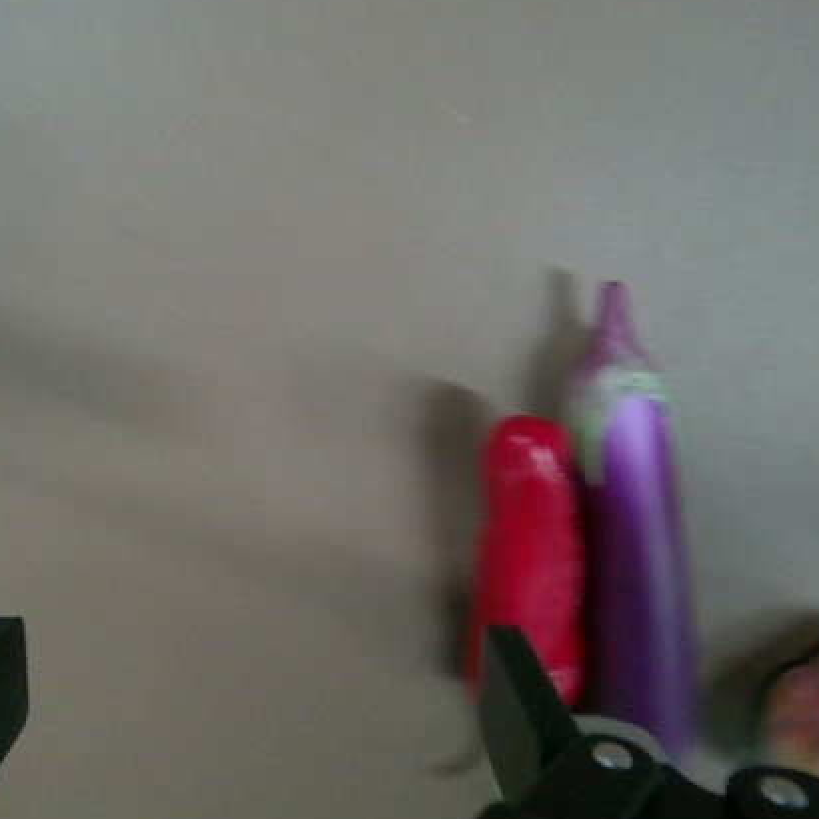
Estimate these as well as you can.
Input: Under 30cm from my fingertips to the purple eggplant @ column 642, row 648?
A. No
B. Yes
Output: B
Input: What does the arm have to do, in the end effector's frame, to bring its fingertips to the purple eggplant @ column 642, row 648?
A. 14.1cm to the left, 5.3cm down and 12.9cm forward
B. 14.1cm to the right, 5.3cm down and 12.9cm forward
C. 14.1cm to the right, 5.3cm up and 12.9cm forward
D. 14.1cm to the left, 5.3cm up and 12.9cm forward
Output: B
